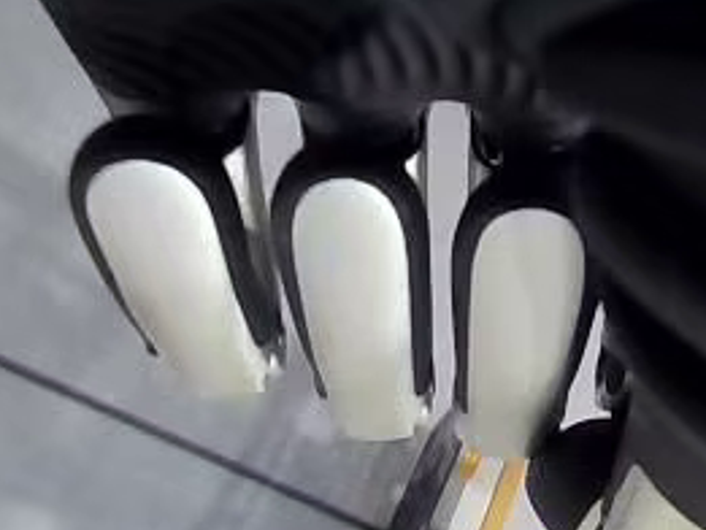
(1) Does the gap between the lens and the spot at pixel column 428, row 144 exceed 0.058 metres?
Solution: Yes.
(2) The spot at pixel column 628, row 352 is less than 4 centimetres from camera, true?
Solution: No.
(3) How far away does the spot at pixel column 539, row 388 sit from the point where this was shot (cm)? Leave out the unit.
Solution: 10.4
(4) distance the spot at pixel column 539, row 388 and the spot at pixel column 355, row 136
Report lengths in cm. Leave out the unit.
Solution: 3.9
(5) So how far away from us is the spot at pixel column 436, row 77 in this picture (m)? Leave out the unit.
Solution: 0.082
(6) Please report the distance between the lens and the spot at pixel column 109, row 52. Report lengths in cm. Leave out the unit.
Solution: 9.4
